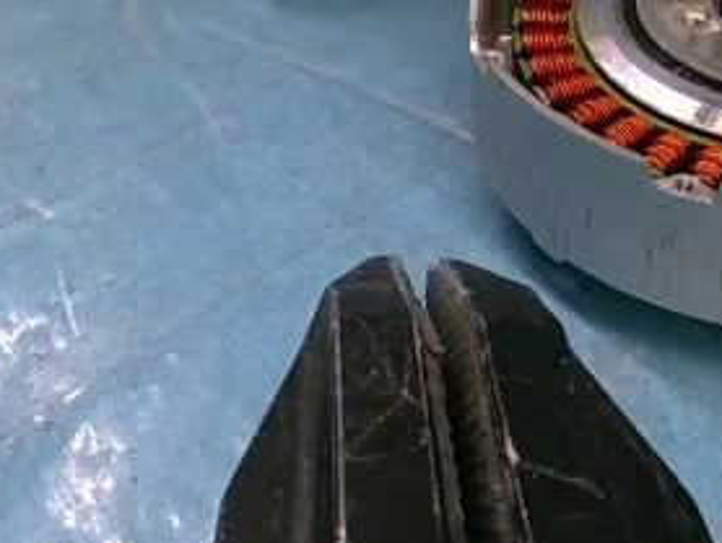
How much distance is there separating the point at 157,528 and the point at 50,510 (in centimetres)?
1.6

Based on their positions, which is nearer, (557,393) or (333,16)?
(557,393)

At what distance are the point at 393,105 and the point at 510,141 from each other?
0.051m

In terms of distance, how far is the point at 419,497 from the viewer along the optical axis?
0.066 m

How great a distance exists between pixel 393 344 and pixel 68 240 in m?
0.112

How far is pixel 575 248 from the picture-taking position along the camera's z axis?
0.473 ft

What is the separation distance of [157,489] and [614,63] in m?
0.088

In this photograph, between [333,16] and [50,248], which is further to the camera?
[333,16]

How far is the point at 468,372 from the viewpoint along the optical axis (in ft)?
0.256

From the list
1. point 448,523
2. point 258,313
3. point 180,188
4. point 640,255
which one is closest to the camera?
point 448,523

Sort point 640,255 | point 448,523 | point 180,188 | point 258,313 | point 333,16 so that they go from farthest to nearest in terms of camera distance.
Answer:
point 333,16 → point 180,188 → point 258,313 → point 640,255 → point 448,523

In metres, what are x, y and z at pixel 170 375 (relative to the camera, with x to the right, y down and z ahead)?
(-0.029, 0.016, 0.155)

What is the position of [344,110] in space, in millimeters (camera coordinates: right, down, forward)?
(-3, -30, 191)

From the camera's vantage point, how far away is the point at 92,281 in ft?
0.557

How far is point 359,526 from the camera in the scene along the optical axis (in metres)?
0.064

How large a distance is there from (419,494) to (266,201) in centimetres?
11.6

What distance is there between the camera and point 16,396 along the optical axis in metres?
0.156

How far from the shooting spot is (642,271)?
0.138 m

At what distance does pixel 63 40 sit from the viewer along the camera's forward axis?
0.711 ft

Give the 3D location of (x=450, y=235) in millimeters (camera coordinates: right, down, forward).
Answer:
(14, -6, 168)

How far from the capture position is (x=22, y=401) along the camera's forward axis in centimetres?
15.6

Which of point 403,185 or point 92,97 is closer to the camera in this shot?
point 403,185

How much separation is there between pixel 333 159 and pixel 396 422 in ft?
0.379
